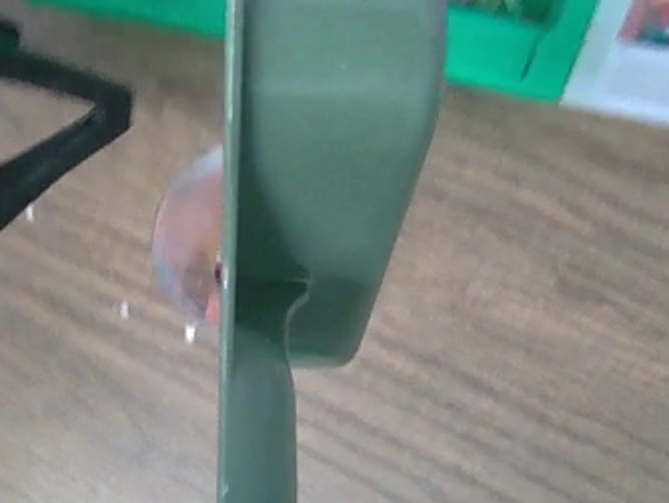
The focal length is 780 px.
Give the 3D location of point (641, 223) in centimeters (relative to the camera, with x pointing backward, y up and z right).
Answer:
(-34.8, 1.1, 12.9)

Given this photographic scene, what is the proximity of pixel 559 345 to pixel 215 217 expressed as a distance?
17.5 centimetres

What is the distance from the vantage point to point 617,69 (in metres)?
0.311

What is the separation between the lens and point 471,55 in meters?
0.324

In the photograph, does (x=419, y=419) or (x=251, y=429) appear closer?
(x=251, y=429)

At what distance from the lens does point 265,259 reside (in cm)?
10.0

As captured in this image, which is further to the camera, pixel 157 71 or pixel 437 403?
pixel 157 71

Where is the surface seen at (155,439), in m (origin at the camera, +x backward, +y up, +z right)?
(-0.350, -0.087, -0.083)

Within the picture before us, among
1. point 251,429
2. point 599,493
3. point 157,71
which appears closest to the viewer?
point 251,429

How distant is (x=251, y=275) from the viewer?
4.00 inches

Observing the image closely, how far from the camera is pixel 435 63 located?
0.281 feet

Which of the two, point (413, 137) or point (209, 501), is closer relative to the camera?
point (413, 137)

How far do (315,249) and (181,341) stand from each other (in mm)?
267

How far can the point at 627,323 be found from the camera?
34.3 centimetres

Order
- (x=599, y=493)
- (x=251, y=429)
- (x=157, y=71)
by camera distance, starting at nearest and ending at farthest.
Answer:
(x=251, y=429) < (x=599, y=493) < (x=157, y=71)

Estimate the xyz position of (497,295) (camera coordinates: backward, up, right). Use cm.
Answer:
(-34.8, -2.0, 7.0)

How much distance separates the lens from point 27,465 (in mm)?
353

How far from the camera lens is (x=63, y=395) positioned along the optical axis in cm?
35.6

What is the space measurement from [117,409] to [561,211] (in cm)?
21.8

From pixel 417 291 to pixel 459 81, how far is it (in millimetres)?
90

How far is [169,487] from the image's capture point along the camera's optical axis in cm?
34.7

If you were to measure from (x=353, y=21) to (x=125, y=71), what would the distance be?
315 mm

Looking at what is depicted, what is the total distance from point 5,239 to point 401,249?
7.50 inches
